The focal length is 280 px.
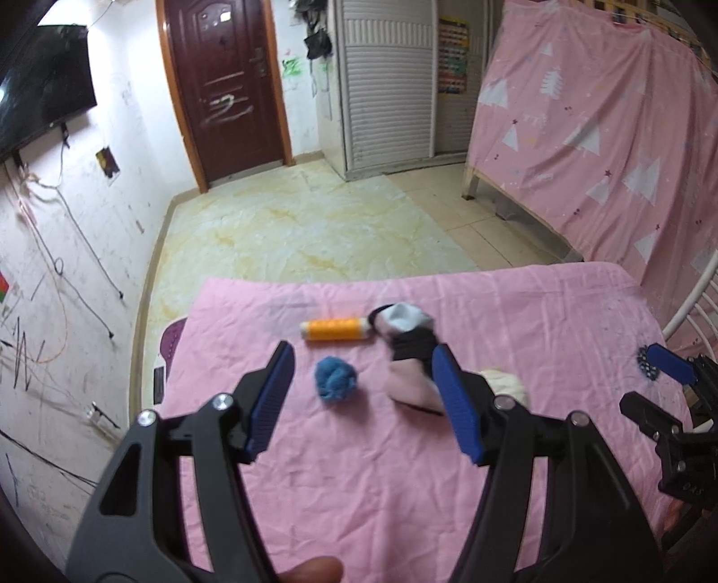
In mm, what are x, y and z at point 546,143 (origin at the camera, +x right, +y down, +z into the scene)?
(936, -716, 1054)

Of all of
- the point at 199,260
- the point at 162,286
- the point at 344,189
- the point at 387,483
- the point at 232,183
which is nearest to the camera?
the point at 387,483

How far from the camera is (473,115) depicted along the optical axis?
1.98 m

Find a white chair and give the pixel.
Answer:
[693,296]

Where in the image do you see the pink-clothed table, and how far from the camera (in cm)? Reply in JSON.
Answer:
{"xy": [381, 484], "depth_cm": 15.3}

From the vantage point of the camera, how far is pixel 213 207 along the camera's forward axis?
6.217 ft

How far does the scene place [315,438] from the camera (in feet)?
0.58

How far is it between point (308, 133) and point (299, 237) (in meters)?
1.22

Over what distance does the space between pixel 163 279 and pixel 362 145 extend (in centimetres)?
162.5

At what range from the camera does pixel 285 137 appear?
2.09 meters

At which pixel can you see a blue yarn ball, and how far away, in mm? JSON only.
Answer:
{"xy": [334, 379], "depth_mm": 179}

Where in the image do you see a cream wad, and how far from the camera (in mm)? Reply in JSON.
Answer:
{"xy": [505, 385], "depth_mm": 160}

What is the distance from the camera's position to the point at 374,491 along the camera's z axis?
149 millimetres

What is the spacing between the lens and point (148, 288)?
50.15 inches

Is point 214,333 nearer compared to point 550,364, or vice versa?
point 550,364

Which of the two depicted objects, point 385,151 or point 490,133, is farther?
point 385,151

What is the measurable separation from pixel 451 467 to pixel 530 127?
157.0cm

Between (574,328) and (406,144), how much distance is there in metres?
2.07

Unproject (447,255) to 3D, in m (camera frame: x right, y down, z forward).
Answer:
(0.443, -0.147, 1.418)

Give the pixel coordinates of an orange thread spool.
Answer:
[332, 330]

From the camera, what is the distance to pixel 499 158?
1371 millimetres

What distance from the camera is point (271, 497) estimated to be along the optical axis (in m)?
0.14
